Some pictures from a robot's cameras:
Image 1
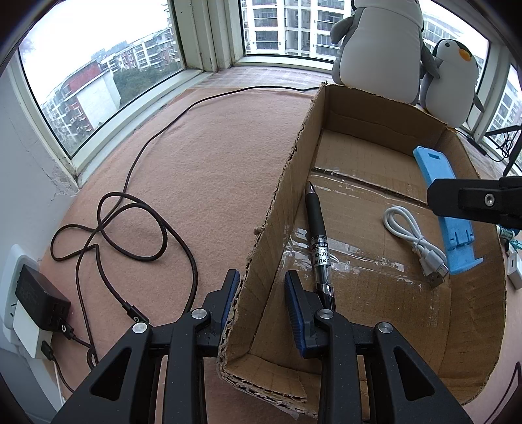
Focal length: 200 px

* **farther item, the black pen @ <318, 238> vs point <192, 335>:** the black pen @ <318, 238>
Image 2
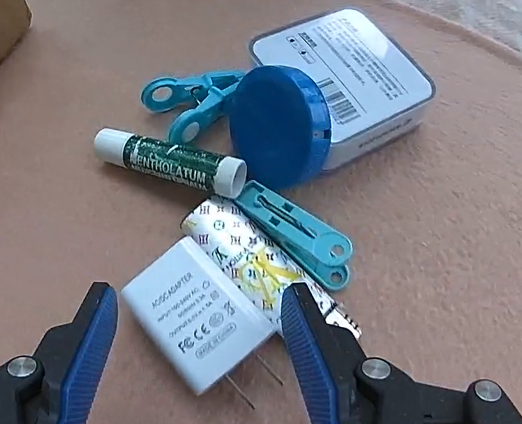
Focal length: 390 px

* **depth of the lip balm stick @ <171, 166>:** 15.5 cm
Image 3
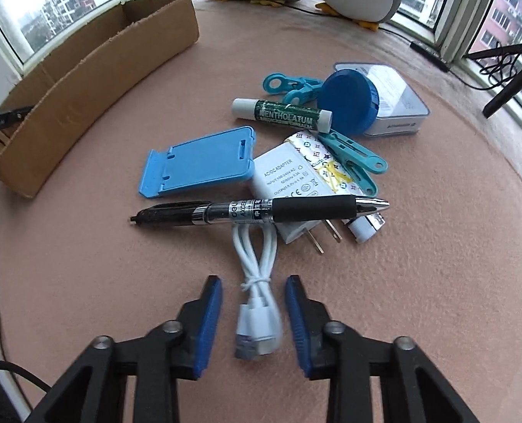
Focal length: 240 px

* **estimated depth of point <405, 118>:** 14.4 cm
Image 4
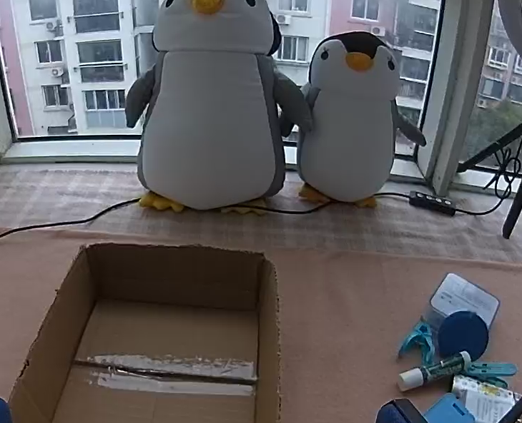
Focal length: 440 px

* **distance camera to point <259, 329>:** 37.4 cm
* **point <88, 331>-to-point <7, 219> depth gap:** 14.4 cm
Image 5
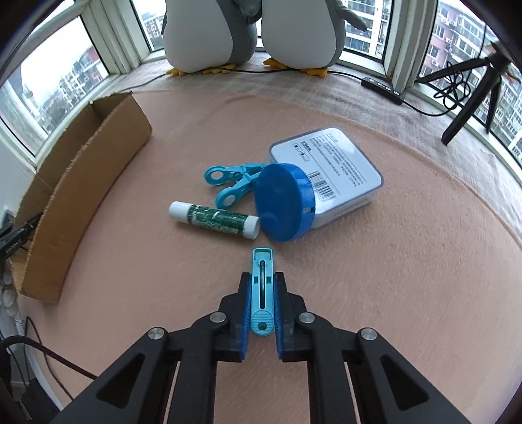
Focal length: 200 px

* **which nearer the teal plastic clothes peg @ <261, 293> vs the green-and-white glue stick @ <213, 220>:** the teal plastic clothes peg
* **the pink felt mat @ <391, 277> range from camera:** 12.3 cm
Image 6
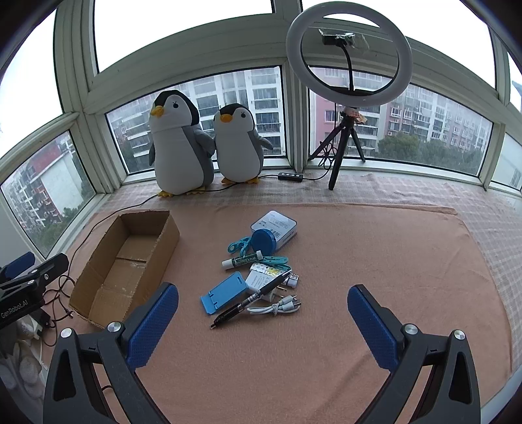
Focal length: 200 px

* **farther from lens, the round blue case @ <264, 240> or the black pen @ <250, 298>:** the round blue case
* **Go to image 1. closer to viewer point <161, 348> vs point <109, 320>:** point <161, 348>
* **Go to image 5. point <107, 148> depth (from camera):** 15.1 cm
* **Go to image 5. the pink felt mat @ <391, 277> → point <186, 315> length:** 15.2 cm
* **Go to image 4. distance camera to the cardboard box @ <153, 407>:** 30.3 cm
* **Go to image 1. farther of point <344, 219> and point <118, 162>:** point <118, 162>
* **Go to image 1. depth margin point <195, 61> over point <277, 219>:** 25.8 cm
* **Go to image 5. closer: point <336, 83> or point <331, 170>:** point <331, 170>
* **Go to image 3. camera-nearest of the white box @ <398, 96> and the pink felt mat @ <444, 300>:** the pink felt mat
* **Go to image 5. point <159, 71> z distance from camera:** 32.2 cm
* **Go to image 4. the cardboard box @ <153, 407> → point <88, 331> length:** 10.0 cm
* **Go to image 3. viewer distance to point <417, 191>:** 14.7 cm
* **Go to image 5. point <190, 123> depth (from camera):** 20.6 cm
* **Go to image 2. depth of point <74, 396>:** 7.1 cm
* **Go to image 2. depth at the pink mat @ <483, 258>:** 15.9 cm
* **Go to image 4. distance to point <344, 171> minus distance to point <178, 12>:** 11.1 cm
